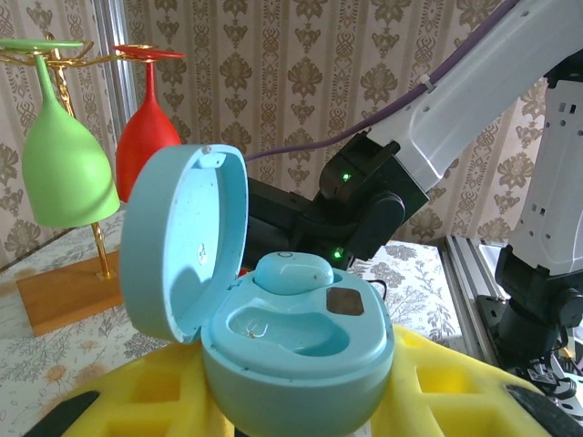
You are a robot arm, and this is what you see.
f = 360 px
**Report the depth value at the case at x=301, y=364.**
roughly 6.9 cm

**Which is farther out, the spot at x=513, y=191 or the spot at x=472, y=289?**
the spot at x=513, y=191

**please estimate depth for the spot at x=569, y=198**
roughly 34.4 cm

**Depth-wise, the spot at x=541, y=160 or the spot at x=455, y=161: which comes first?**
the spot at x=541, y=160

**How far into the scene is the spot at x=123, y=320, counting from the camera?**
roughly 47.9 cm

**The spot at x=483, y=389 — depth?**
roughly 7.0 cm

